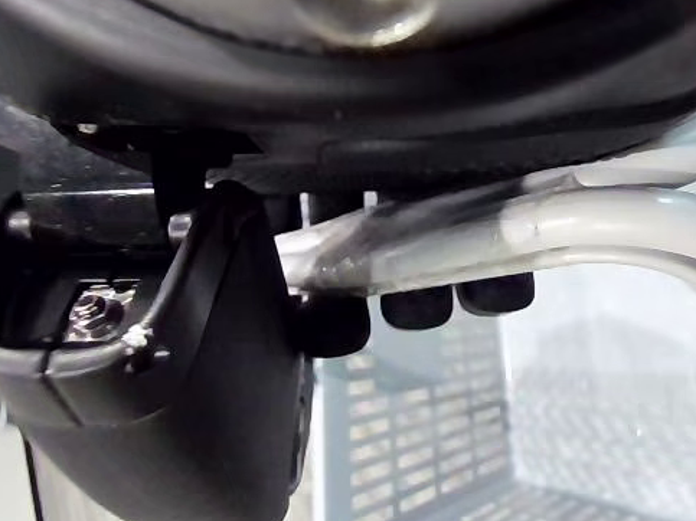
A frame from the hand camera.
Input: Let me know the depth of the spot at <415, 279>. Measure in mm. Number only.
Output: 87
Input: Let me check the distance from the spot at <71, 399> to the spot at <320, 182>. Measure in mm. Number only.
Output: 50
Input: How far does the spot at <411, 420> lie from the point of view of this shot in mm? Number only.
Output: 293
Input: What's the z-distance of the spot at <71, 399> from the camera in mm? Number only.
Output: 49
